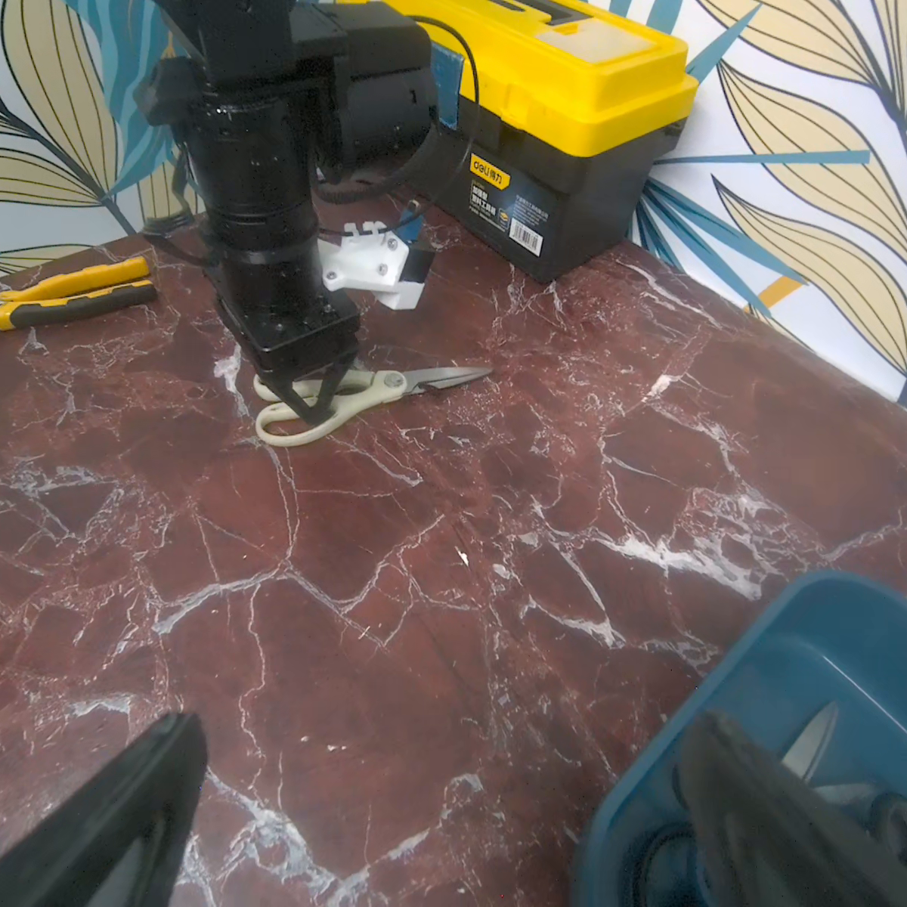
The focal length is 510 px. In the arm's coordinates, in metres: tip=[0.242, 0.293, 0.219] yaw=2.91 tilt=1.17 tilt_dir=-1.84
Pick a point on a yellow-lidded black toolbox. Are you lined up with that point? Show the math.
Yellow-lidded black toolbox: pixel (586, 89)
Spot straight below the gripper: (400, 846)
Error right in the picture ≈ 0.111 m
Error up in the picture ≈ 0.434 m
Picture right, in the arm's axes = (cos(yaw), sin(yaw)) = (cos(2.91), sin(2.91)) = (-0.973, 0.230)
Picture up, in the arm's axes = (-sin(yaw), cos(yaw)) = (-0.230, -0.973)
Move = error right × picture right + error up × picture up = 0.111 × (-0.973, 0.230) + 0.434 × (-0.230, -0.973) = (-0.208, -0.397) m
Target = tip + move = (0.242, 0.293) + (-0.208, -0.397) = (0.034, -0.104) m
Distance to move = √((-0.208)² + (-0.397)²) = 0.448 m
Lined up (within 0.02 m)? 0.448 ≥ 0.02, so no
